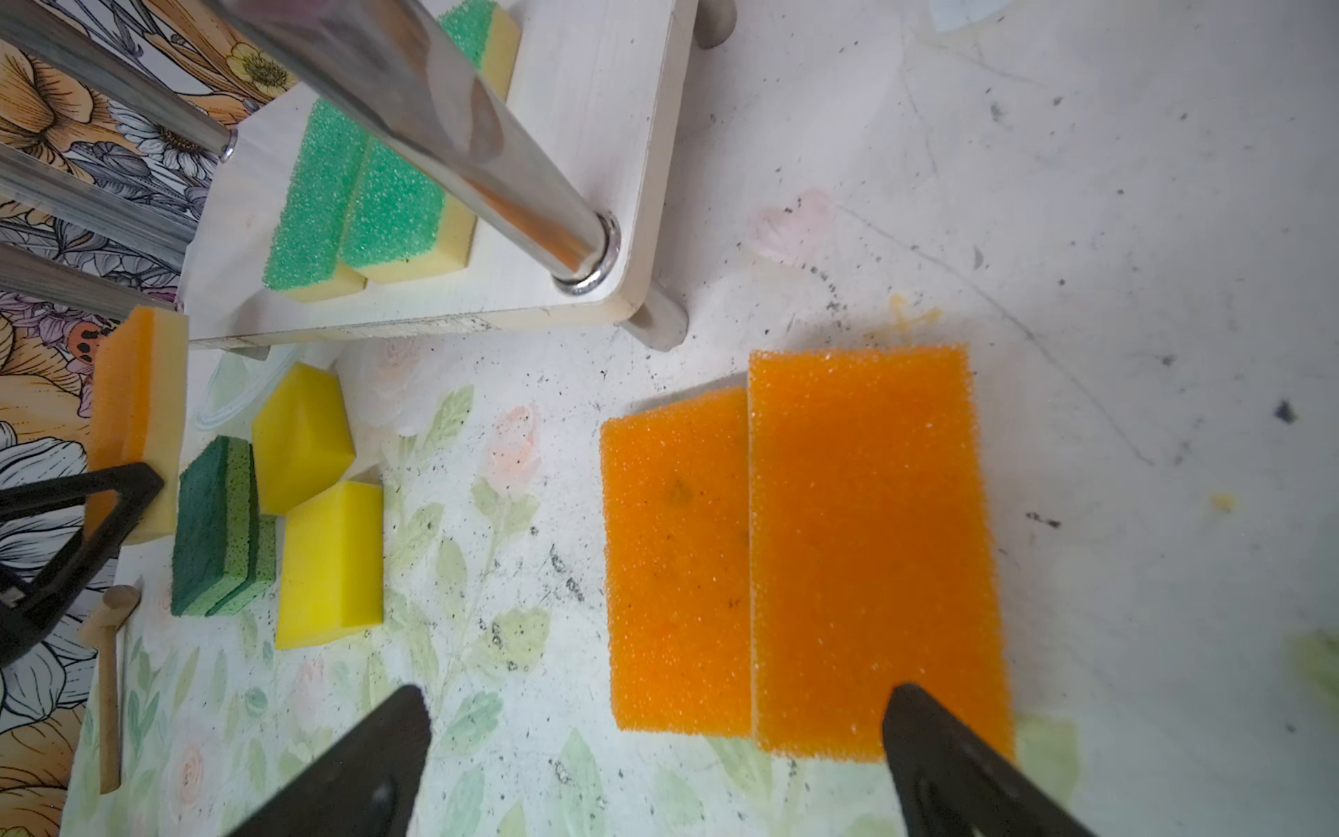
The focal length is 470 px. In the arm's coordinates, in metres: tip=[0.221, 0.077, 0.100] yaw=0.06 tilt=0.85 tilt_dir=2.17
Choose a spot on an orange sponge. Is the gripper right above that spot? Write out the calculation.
Orange sponge: pixel (676, 451)
Spot straight below the gripper: (747, 659)
Offset right in the picture ≈ -0.032 m
Offset up in the picture ≈ 0.067 m
Picture right, in the arm's axes = (cos(yaw), sin(yaw)) = (cos(0.06), sin(0.06)) = (0.998, 0.060)
Picture up, in the arm's axes = (-sin(yaw), cos(yaw)) = (-0.060, 0.998)
Move = offset right × picture right + offset up × picture up = -0.032 × (0.998, 0.060) + 0.067 × (-0.060, 0.998) = (-0.036, 0.065) m
Target = tip + move = (0.221, 0.077) + (-0.036, 0.065) = (0.185, 0.142) m
Distance to move = √((-0.036)² + 0.065²) = 0.074 m
Lined up (within 0.02 m)? 0.074 ≥ 0.02, so no
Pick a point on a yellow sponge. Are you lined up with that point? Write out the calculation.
Yellow sponge: pixel (332, 527)
Spot straight below the gripper: (747, 659)
Offset right in the picture ≈ -0.272 m
Offset up in the picture ≈ 0.048 m
Picture right, in the arm's axes = (cos(yaw), sin(yaw)) = (cos(0.06), sin(0.06)) = (0.998, 0.060)
Picture up, in the arm's axes = (-sin(yaw), cos(yaw)) = (-0.060, 0.998)
Move = offset right × picture right + offset up × picture up = -0.272 × (0.998, 0.060) + 0.048 × (-0.060, 0.998) = (-0.274, 0.032) m
Target = tip + move = (0.221, 0.077) + (-0.274, 0.032) = (-0.053, 0.109) m
Distance to move = √((-0.274)² + 0.032²) = 0.276 m
Lined up (within 0.02 m)? 0.276 ≥ 0.02, so no
